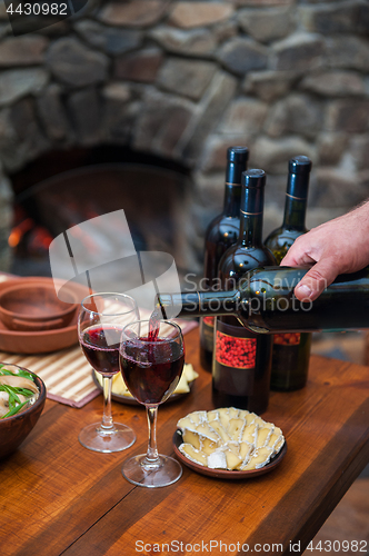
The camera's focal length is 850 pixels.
| the plate with cheese at (229, 443) end-to-end length | 14 centimetres. |
| true length of the wine bottle at (230, 335) | 30 centimetres. |
| the wine bottle at (230, 335) physical width | 7 centimetres. |
| longest extent of the wine glass at (150, 391) | 19 centimetres. |
